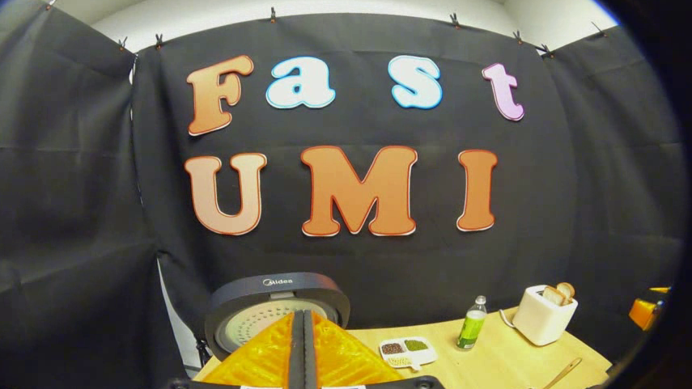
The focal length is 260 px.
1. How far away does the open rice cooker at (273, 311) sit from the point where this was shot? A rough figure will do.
Approximately 32 cm.
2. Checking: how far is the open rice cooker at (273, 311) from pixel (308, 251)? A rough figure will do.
Around 51 cm.
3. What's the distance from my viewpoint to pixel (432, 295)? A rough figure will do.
85 cm or so.
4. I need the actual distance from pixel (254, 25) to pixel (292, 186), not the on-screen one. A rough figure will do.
Best guess: 79 cm.
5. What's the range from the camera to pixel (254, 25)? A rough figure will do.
About 80 cm.
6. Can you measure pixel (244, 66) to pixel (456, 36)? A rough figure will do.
Somewhere around 88 cm.
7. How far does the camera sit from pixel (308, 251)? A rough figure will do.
Depth: 84 cm.
